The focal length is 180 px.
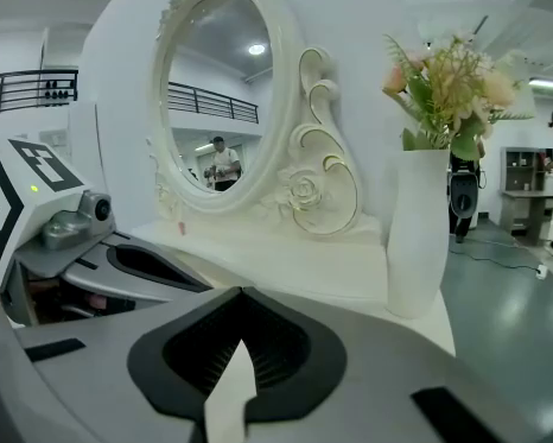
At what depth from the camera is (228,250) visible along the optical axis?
1.121ft

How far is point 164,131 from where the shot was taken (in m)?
0.488

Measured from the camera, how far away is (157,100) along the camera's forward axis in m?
0.449

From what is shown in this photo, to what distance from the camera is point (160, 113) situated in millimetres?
469

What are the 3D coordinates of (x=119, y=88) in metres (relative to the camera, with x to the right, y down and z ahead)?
(-1.270, -1.091, 0.889)

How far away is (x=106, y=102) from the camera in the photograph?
0.939 meters

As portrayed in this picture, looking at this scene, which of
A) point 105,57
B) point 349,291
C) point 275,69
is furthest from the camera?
point 105,57

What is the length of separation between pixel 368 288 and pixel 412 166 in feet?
0.510

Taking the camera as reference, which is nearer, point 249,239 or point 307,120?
point 307,120

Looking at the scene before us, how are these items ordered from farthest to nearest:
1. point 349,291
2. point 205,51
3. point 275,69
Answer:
point 205,51, point 275,69, point 349,291

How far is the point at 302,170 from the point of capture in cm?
29.1

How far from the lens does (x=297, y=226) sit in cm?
34.1

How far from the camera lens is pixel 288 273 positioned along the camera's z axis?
0.249 metres

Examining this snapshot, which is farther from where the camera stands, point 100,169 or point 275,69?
point 100,169

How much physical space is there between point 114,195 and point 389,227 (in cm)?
186.4

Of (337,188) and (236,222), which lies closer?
(337,188)

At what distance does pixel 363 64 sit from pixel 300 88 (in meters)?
0.117

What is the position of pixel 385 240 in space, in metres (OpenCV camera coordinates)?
(0.179, 0.033, 0.283)

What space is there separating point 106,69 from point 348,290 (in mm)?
2269

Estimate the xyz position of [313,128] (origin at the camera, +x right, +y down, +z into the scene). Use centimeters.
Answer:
(6.2, -14.2, 25.8)

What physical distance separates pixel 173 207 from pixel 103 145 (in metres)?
1.467

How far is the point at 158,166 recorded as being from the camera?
51.5 cm

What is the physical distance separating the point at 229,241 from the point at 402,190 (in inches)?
12.86
